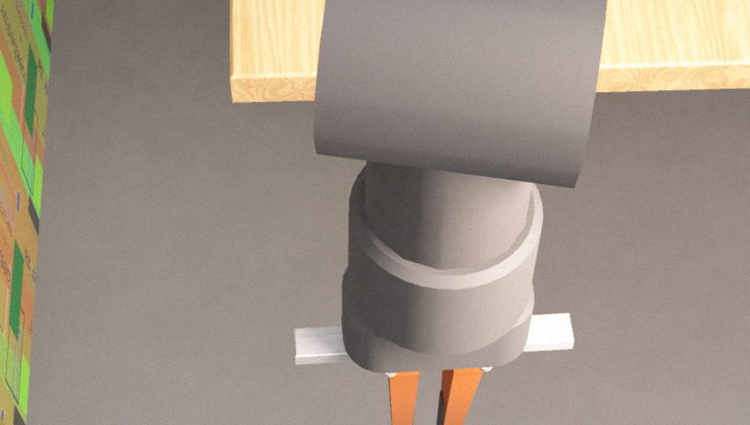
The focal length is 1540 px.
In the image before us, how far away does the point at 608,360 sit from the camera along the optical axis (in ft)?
4.905

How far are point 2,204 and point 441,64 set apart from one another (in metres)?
1.036

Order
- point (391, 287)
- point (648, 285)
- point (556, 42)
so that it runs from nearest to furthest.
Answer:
point (556, 42)
point (391, 287)
point (648, 285)

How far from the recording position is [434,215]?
17.88 inches

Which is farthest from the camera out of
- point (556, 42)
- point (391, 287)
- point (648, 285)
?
point (648, 285)

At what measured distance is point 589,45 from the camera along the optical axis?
400 millimetres

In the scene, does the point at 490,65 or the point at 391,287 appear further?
the point at 391,287

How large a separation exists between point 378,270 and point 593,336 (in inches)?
41.44

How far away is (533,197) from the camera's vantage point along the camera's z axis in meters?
0.492

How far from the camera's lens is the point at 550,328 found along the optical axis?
55.5 cm

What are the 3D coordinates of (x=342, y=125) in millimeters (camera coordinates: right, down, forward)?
(-9, -23, 415)

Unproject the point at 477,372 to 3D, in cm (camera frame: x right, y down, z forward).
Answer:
(3.6, 5.7, 55.1)

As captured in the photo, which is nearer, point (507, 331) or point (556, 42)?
point (556, 42)

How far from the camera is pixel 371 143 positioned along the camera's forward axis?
0.419 meters

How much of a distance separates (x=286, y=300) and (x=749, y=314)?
456 millimetres

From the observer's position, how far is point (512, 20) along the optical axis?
0.401 meters

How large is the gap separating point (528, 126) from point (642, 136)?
4.047 ft

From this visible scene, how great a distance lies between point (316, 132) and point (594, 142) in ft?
3.997

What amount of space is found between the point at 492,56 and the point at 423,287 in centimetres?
9.9

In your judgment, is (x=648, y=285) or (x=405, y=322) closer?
(x=405, y=322)

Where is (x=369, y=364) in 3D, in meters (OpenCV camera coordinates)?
(-0.002, 0.052, 0.533)

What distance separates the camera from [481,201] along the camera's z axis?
449 mm

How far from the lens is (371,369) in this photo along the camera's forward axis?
53.6 centimetres
